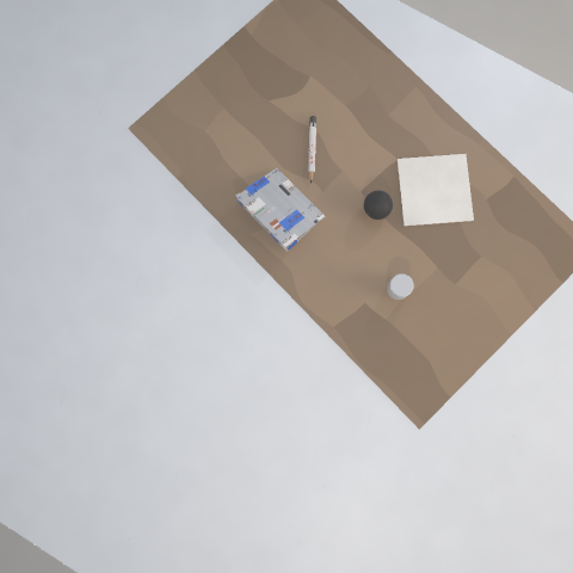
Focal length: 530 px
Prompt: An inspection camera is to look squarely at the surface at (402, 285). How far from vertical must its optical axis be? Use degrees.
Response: 0 degrees.

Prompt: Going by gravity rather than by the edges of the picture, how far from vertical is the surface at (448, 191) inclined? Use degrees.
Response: 90 degrees.

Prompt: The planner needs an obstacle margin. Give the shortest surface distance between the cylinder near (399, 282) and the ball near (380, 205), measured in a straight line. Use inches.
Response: 3 inches.

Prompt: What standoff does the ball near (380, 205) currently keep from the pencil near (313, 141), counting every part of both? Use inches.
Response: 3 inches.

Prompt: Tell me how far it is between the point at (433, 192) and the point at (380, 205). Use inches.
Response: 4 inches.

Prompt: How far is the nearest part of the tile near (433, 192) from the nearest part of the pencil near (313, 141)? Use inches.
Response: 5 inches.

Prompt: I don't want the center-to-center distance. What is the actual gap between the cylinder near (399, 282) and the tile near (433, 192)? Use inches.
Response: 3 inches.

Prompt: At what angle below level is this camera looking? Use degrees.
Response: 81 degrees.

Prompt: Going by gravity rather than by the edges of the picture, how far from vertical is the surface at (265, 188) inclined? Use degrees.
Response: 66 degrees.

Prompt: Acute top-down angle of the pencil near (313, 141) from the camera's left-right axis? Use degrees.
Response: 88 degrees.

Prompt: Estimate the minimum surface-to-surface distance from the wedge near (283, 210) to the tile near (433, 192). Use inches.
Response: 5 inches.

